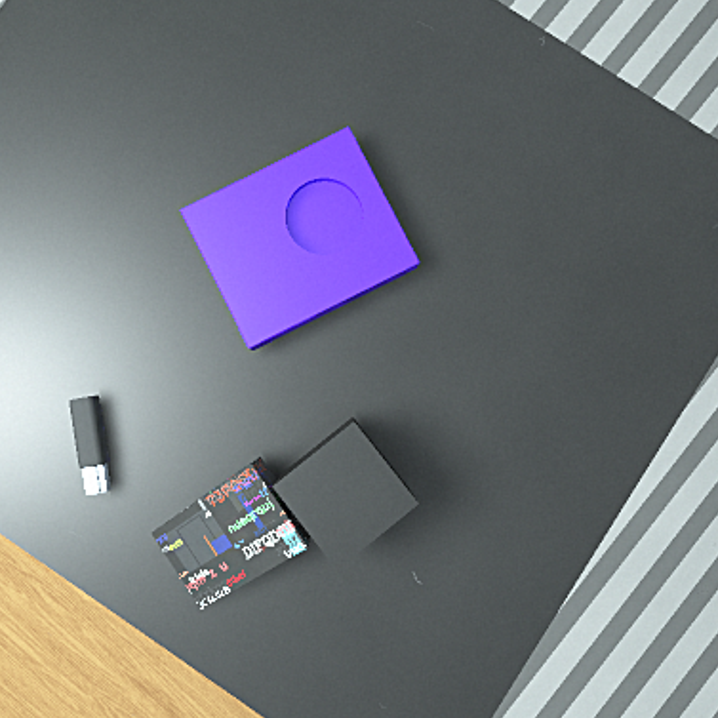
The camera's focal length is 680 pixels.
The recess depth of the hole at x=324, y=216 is 0.6 centimeters.
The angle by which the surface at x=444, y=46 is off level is 0 degrees.
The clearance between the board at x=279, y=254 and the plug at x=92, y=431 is 8.9 centimeters.
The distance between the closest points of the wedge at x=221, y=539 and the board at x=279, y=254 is 6.0 centimeters.
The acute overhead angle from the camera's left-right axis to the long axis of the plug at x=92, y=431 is 79 degrees.
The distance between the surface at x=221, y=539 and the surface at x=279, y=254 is 15.7 centimeters.
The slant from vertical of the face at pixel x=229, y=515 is 63 degrees.
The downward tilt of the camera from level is 88 degrees.
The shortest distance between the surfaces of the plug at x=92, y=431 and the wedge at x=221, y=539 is 3.3 centimeters.
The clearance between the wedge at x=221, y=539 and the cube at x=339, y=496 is 0.5 centimeters.
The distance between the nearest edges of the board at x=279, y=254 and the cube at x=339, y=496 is 5.9 centimeters.
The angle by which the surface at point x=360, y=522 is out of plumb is 90 degrees.
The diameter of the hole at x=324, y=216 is 4.3 centimeters.
